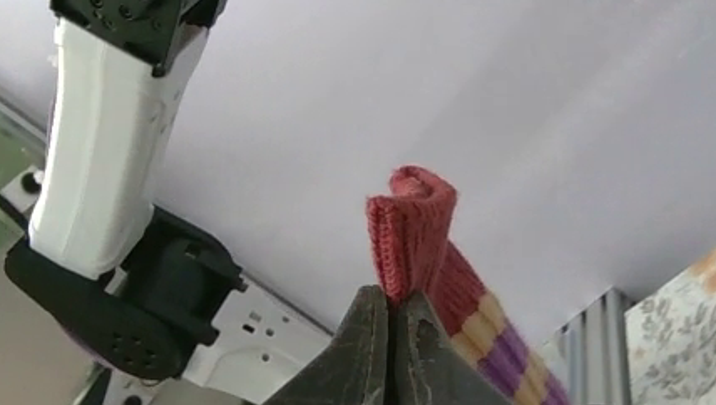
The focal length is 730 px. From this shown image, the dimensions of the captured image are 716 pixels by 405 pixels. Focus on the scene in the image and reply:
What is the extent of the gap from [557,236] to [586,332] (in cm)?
10.6

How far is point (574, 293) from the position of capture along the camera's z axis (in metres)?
0.788

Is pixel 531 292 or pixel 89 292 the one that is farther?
pixel 531 292

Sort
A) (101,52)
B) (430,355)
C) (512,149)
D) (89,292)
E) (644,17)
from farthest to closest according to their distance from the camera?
(512,149) → (644,17) → (89,292) → (101,52) → (430,355)

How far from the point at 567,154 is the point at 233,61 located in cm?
35.1

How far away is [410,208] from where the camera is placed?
139 mm

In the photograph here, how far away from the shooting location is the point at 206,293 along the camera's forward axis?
49.0 centimetres

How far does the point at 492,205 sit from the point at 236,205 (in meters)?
0.296

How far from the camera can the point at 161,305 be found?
0.470 m

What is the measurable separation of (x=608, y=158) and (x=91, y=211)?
481 mm

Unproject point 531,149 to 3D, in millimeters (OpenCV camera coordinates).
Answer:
(173, -52, 713)

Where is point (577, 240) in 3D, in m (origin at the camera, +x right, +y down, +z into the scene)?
(0.233, 0.040, 0.752)

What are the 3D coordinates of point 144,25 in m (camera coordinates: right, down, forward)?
(-0.094, -0.078, 0.327)

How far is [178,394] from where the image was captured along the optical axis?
48.1 cm

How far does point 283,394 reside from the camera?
0.089 metres

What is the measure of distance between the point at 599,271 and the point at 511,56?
259 millimetres

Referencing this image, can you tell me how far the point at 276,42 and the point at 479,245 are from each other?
11.90 inches

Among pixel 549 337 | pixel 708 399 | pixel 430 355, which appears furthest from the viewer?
pixel 549 337

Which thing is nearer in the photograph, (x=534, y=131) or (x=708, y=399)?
(x=708, y=399)

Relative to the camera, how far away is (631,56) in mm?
640

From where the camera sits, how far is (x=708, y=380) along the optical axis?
554mm

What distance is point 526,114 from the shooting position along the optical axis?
0.696m

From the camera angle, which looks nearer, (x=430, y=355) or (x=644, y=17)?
(x=430, y=355)
